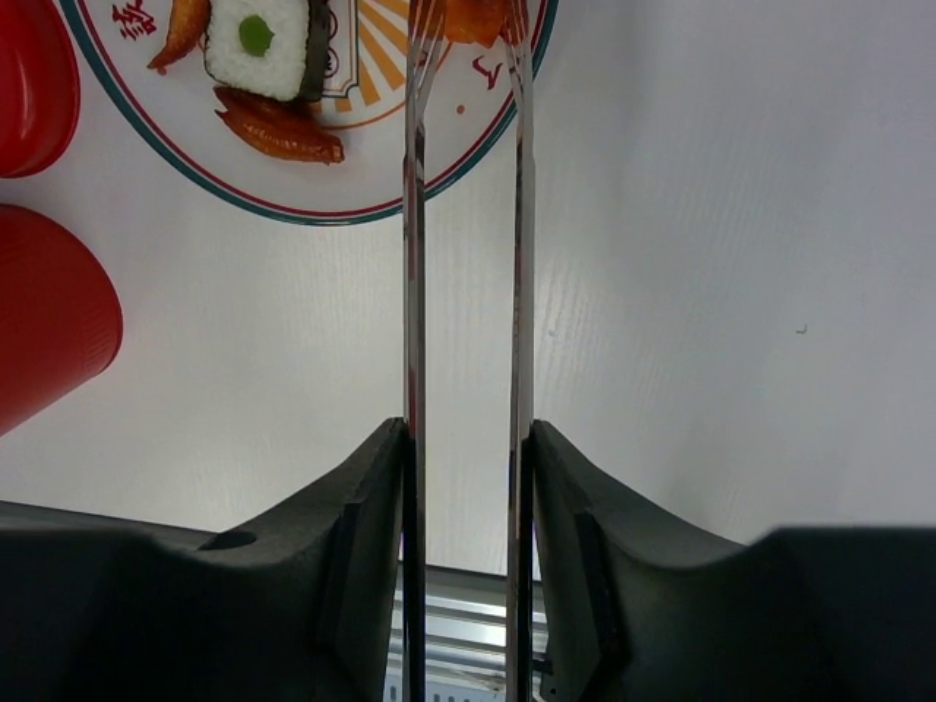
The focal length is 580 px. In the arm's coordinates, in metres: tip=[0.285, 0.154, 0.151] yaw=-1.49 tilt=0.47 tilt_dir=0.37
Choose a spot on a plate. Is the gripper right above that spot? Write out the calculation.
Plate: pixel (170, 108)
Spot straight below the gripper: (512, 281)
Gap right in the image ≈ -0.150 m
Gap up in the image ≈ 0.077 m
Image right, in the arm's axes = (cos(yaw), sin(yaw)) = (cos(-1.49), sin(-1.49)) = (0.081, -0.997)
Image up, in the arm's axes = (-sin(yaw), cos(yaw)) = (0.997, 0.081)
Move = gap right × image right + gap up × image up = -0.150 × (0.081, -0.997) + 0.077 × (0.997, 0.081) = (0.065, 0.156) m
Goal = tip + move = (0.285, 0.154) + (0.065, 0.156) = (0.350, 0.310) m
Distance to move = √(0.065² + 0.156²) = 0.169 m
Lined up (within 0.02 m)? 0.169 ≥ 0.02, so no
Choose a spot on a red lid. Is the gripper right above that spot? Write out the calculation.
Red lid: pixel (40, 88)
Spot straight below the gripper: (512, 281)
Gap right in the image ≈ -0.209 m
Gap up in the image ≈ 0.086 m
Image right, in the arm's axes = (cos(yaw), sin(yaw)) = (cos(-1.49), sin(-1.49)) = (0.081, -0.997)
Image up, in the arm's axes = (-sin(yaw), cos(yaw)) = (0.997, 0.081)
Move = gap right × image right + gap up × image up = -0.209 × (0.081, -0.997) + 0.086 × (0.997, 0.081) = (0.069, 0.215) m
Goal = tip + move = (0.285, 0.154) + (0.069, 0.215) = (0.354, 0.369) m
Distance to move = √(0.069² + 0.215²) = 0.226 m
Lined up (within 0.02 m)? 0.226 ≥ 0.02, so no
